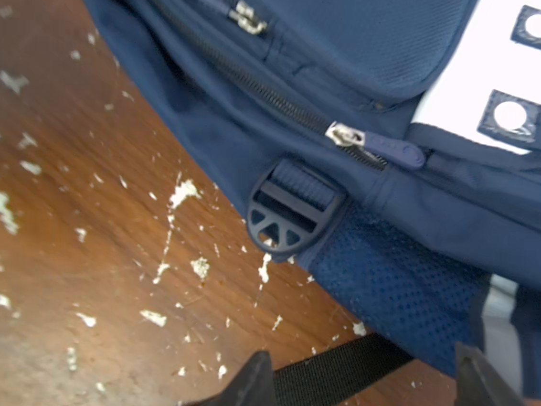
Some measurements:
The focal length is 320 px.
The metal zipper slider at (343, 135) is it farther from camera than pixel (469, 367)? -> yes
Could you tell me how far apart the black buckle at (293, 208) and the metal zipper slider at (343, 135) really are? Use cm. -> 3.9 cm
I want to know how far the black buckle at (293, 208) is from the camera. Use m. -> 0.151 m
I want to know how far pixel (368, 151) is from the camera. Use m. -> 0.137 m
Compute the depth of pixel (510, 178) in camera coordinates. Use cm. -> 11.7 cm
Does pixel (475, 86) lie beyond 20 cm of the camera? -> no
